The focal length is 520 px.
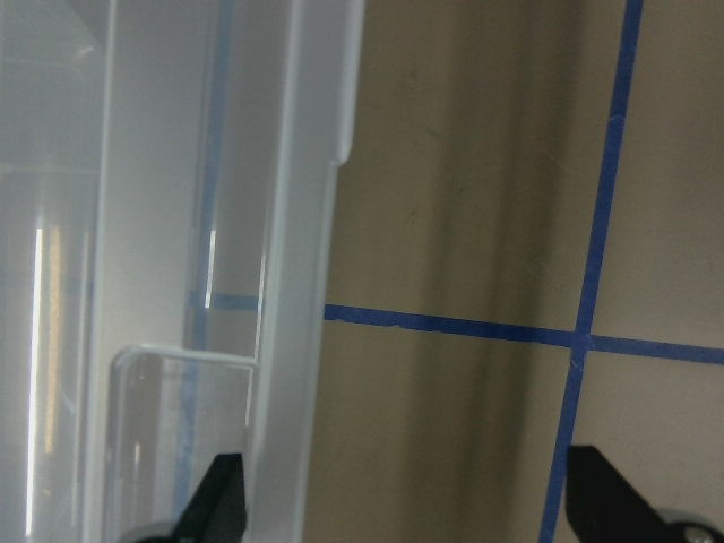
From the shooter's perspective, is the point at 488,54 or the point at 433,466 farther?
the point at 433,466

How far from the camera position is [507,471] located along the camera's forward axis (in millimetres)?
334

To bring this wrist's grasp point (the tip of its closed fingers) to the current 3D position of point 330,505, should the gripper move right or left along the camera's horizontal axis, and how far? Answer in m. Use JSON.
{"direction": "left", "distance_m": 0.035}

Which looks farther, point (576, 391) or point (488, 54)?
point (576, 391)

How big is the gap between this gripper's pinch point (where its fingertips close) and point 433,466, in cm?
18.9

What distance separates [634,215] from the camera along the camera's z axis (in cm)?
31.6

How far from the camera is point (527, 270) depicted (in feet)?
1.05

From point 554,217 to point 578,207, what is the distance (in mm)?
15

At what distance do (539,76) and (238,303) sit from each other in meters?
0.22

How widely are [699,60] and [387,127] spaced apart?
188mm

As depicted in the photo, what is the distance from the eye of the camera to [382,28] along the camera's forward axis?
0.30 meters

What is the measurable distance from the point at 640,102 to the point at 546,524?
0.27 metres

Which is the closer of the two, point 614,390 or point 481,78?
point 481,78

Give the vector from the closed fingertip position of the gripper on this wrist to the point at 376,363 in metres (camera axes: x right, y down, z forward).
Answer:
(-0.006, 0.000, 0.166)

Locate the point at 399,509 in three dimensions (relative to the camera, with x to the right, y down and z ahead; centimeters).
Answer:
(2.0, 15.6, 33.7)

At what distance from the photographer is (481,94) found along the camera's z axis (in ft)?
1.01

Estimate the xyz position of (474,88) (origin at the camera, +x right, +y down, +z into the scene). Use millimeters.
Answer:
(62, -105, 307)

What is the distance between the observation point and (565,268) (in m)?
0.32

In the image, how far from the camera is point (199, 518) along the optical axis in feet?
0.37

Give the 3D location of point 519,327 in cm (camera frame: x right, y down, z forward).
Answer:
(9.3, 3.7, 32.4)

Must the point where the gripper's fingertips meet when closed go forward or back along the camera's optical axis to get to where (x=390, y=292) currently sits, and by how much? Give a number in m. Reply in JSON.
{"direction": "forward", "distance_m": 0.161}

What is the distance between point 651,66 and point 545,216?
0.348 feet

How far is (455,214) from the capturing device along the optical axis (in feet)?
1.03

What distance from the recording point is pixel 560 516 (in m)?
0.34

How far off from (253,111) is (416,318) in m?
0.16
